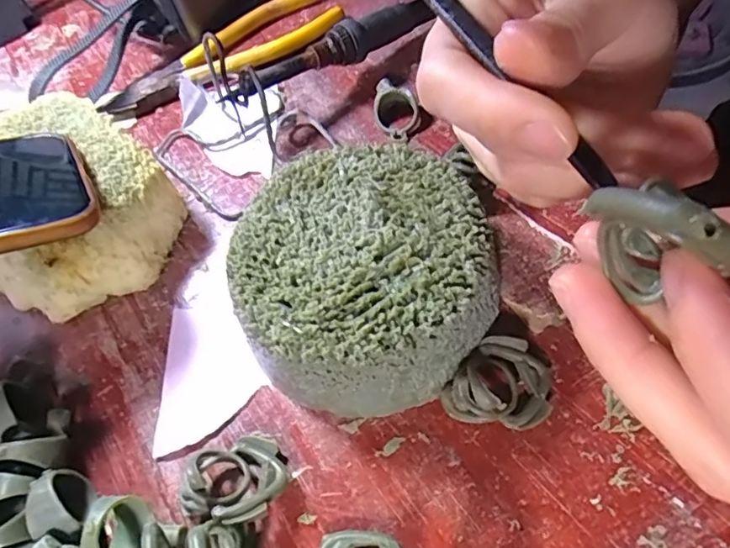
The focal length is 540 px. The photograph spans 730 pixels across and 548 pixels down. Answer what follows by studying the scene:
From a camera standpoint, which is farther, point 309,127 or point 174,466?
point 309,127

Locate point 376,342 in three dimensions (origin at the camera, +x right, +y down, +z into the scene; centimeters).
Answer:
(0.4, 2.3, 17.9)

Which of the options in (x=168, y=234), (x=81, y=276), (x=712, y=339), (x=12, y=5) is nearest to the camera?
(x=712, y=339)

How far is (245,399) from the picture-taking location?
0.222m

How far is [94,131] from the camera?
26.0cm

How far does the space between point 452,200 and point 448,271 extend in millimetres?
31

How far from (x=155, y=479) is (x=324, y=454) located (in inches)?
2.67

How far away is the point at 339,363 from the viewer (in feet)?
0.601

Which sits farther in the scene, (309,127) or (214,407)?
(309,127)

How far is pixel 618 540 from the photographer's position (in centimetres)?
17.7

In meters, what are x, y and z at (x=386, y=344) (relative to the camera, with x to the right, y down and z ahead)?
(0.007, 0.024, 0.181)

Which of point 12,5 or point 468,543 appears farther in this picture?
point 12,5

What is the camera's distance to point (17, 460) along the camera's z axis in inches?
7.78

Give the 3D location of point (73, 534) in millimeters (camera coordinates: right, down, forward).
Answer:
(-102, 92, 189)

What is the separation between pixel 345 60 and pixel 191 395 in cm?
19.1

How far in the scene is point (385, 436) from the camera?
0.207 metres

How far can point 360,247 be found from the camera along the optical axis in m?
0.198

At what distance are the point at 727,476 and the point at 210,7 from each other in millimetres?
367

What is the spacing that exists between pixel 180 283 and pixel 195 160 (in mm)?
80

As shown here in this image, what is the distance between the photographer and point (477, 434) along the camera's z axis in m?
0.201

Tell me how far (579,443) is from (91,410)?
198mm

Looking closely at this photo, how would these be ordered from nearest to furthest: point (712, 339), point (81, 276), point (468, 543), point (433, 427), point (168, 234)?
point (712, 339) < point (468, 543) < point (433, 427) < point (81, 276) < point (168, 234)

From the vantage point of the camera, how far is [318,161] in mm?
229
